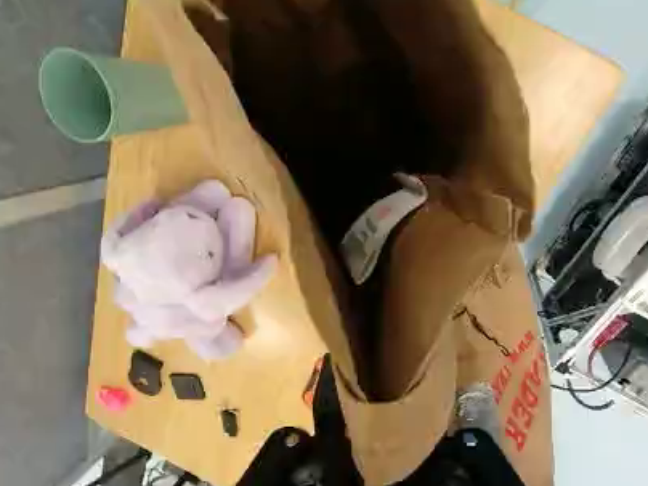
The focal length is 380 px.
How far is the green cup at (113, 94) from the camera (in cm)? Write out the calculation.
True span: about 8.2 cm
Opposite edges: (113, 56), (113, 137)
Span in the image = 137 - 56 = 81 px
Distance = focal length * true span / span in the image = 380 * 8.2 / 81 = 38.5 cm
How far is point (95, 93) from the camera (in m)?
0.437
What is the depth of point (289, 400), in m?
0.741
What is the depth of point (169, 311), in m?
0.551
